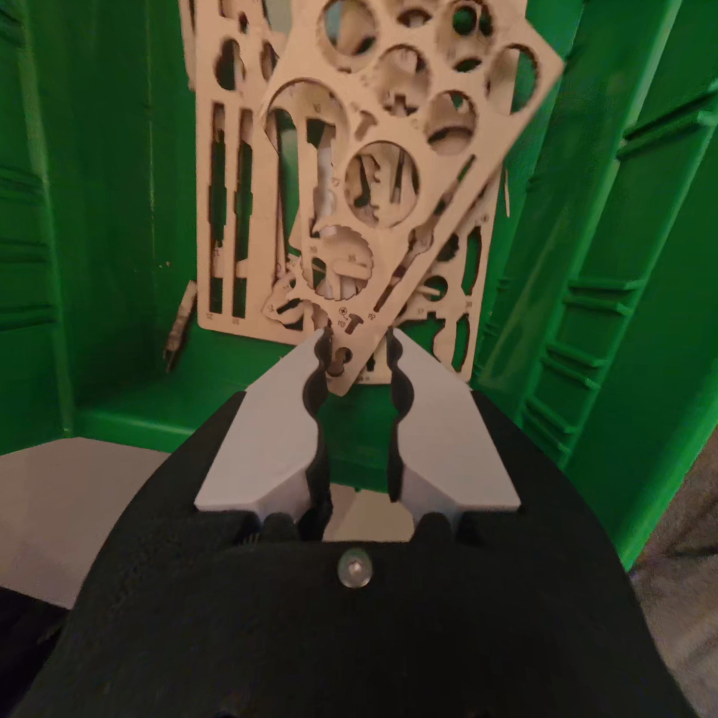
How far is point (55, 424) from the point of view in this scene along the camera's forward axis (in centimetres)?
13.1

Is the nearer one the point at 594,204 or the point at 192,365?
the point at 594,204

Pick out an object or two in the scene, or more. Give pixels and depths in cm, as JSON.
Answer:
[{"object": "green bin", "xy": [116, 194], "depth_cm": 13.6}]

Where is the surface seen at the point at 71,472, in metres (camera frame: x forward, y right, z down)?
(0.206, -0.197, 0.078)

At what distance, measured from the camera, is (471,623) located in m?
0.04

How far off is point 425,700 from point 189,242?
0.19m

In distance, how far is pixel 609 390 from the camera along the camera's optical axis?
0.292ft

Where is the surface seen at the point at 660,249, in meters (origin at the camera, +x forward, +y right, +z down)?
(0.081, 0.081, -0.029)

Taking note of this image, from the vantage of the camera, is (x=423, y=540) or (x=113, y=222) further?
(x=113, y=222)

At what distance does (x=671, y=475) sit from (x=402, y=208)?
0.420 ft

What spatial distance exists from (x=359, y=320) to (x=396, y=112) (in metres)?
0.09

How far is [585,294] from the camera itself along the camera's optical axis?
0.10 m

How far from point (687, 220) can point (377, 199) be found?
0.10m

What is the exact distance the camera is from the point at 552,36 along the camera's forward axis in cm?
12.6

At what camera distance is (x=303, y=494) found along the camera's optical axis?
7.0 centimetres

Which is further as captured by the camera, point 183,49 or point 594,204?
point 183,49

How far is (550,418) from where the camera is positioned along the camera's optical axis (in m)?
0.11

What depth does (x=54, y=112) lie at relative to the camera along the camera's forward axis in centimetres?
10.8
